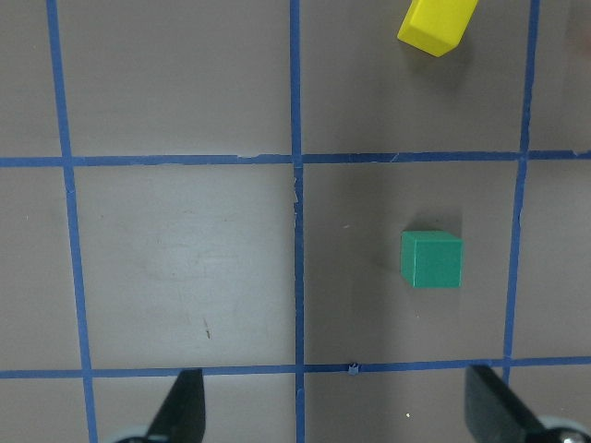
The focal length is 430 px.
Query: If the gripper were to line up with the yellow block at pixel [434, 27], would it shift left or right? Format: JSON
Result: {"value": "right"}
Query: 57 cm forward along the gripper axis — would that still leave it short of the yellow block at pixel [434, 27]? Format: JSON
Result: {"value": false}
